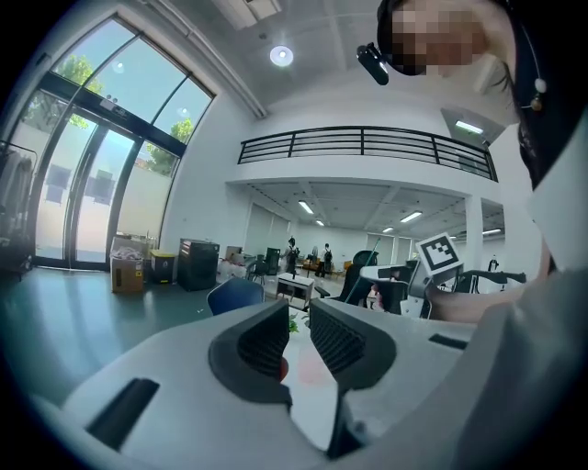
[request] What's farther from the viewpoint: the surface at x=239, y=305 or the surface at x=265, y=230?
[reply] The surface at x=265, y=230.
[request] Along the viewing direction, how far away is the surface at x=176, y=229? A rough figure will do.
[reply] 2.3 meters.
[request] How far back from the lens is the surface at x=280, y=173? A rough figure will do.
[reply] 2.6 meters.
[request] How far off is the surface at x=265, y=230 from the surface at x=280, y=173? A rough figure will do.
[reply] 2.9 meters.
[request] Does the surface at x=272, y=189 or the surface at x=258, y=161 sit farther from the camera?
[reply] The surface at x=272, y=189.
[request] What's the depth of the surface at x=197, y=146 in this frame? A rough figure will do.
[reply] 2.3 meters.
